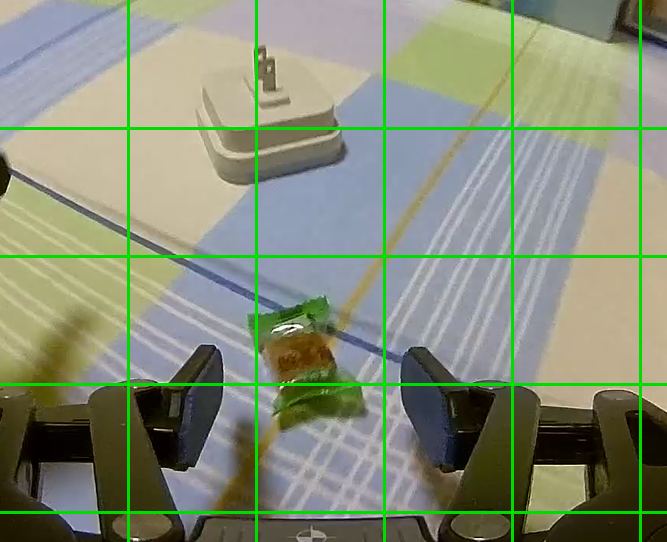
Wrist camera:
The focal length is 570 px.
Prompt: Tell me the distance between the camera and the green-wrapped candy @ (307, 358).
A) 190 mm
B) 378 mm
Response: A) 190 mm

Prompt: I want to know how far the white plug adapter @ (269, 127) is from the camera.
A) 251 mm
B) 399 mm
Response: A) 251 mm

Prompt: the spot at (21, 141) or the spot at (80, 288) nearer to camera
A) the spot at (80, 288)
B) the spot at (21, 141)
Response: A) the spot at (80, 288)

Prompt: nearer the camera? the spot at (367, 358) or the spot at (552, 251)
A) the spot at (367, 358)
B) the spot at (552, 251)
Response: A) the spot at (367, 358)

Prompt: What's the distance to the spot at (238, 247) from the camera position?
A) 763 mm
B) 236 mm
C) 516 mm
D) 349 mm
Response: B) 236 mm

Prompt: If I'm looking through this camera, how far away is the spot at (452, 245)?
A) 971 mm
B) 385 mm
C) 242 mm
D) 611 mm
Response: C) 242 mm

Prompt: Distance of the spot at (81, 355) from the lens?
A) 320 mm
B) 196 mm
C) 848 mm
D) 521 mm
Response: B) 196 mm

